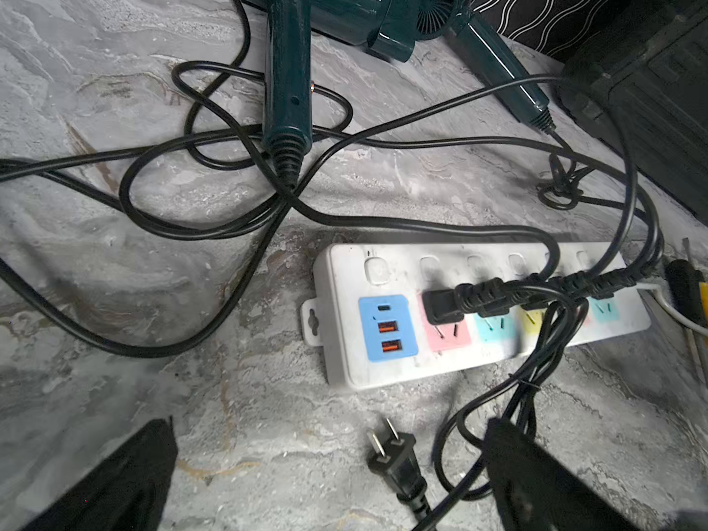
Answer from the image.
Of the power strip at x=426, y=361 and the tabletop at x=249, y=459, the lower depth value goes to the tabletop.
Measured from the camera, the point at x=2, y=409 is thirteen centimetres away.
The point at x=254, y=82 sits twenty-four centimetres from the camera.
